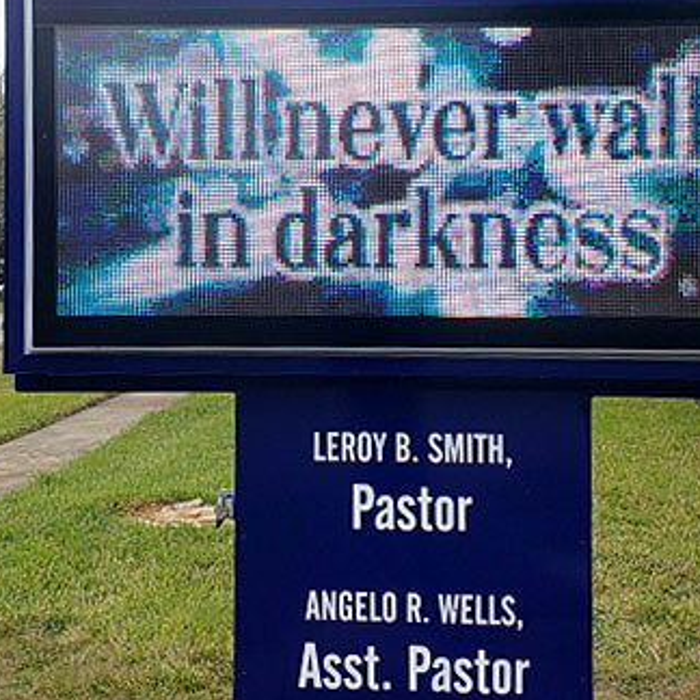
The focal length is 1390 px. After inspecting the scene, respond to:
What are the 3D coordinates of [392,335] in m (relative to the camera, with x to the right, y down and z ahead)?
(0.11, -0.04, 3.72)

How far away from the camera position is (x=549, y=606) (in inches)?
155

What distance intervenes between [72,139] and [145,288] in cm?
45

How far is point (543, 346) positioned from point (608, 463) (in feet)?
23.4

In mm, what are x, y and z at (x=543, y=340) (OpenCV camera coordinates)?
(516, -26, 3683)

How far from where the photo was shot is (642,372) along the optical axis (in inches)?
145

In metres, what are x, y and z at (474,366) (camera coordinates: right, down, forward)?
(0.33, 0.04, 3.73)

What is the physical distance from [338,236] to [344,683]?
1295mm

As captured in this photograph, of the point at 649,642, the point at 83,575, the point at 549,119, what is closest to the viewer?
the point at 549,119

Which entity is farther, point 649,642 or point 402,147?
point 649,642

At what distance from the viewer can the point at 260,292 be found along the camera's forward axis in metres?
3.74

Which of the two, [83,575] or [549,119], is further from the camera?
[83,575]

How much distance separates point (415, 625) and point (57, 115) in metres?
1.74

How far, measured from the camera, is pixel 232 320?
3.77 metres

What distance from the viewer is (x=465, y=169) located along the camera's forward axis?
142 inches

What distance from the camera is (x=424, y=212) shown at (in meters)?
3.64

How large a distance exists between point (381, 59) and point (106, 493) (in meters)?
6.56

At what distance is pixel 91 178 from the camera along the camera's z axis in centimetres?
379

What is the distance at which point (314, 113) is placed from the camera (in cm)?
365

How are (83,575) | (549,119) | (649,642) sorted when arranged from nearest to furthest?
(549,119) → (649,642) → (83,575)

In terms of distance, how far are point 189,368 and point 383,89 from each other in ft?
3.03

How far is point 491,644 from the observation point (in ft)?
13.0

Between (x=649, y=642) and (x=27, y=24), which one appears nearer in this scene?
(x=27, y=24)
